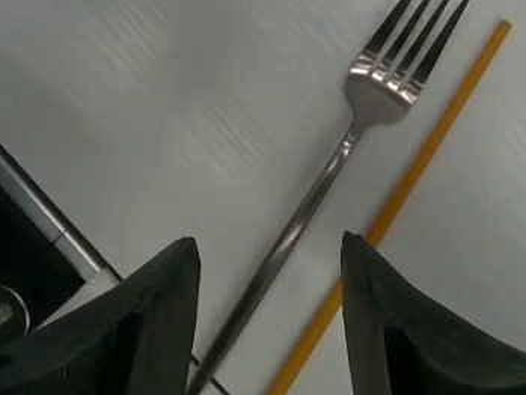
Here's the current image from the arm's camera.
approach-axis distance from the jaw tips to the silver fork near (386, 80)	9cm
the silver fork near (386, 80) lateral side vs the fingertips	Right
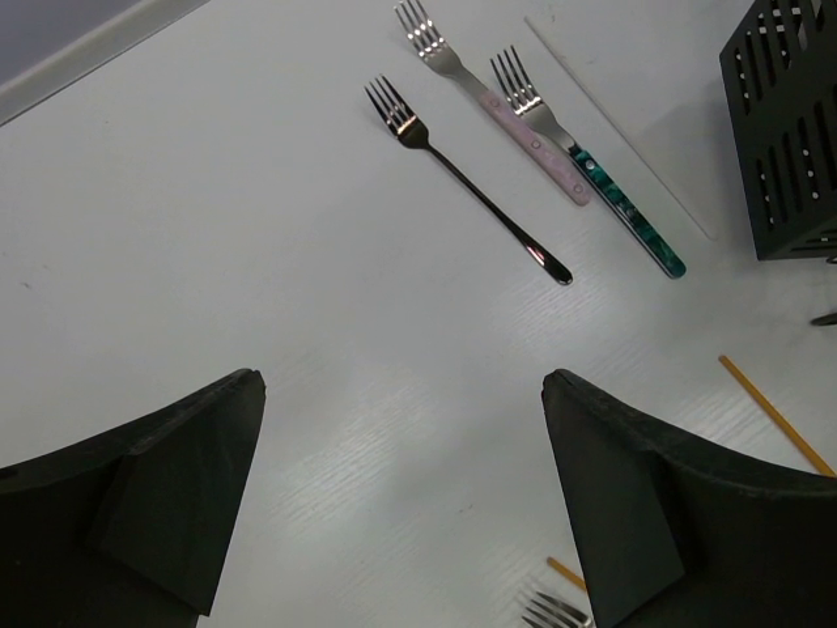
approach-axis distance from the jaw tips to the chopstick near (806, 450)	6cm
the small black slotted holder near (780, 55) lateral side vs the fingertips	Right
